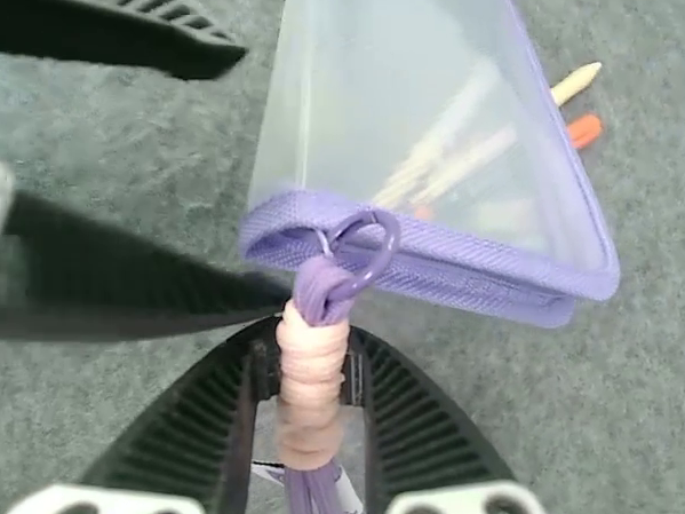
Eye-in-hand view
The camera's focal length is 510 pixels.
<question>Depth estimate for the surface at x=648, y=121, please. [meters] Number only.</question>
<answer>0.315</answer>
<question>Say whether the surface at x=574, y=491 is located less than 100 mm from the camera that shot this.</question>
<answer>No.</answer>
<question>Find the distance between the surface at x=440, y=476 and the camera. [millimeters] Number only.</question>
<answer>83</answer>
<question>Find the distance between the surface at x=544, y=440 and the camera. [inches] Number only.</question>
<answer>11.2</answer>
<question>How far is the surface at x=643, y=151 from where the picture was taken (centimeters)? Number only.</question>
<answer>31.3</answer>
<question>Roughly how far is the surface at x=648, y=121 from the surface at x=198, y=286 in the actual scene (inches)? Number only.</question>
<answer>12.3</answer>
